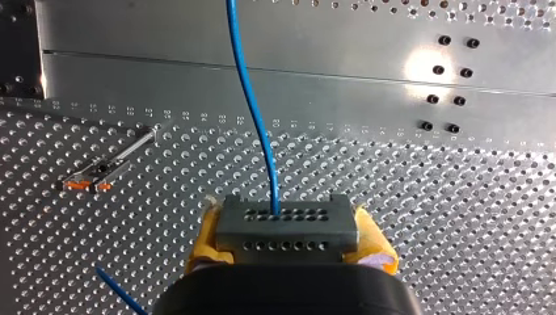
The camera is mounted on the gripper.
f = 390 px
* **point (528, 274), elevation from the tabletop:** 0 cm
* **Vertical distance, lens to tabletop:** 43 cm
